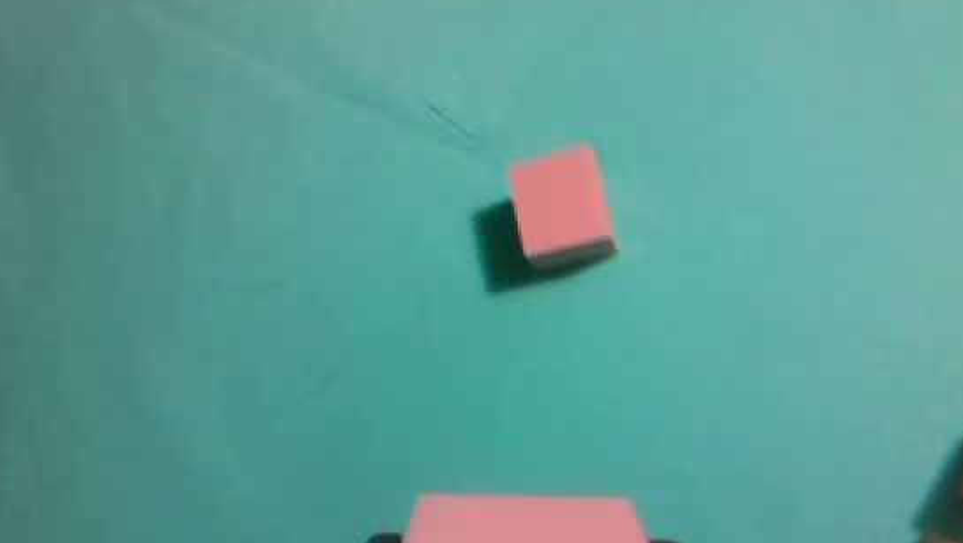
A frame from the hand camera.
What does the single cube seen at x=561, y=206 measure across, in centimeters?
I'd say 3.0 cm.

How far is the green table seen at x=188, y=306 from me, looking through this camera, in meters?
Close to 0.336 m.

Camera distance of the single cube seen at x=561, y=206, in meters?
That's 0.287 m.

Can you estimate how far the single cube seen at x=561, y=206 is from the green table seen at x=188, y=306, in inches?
That's roughly 6.0 in.

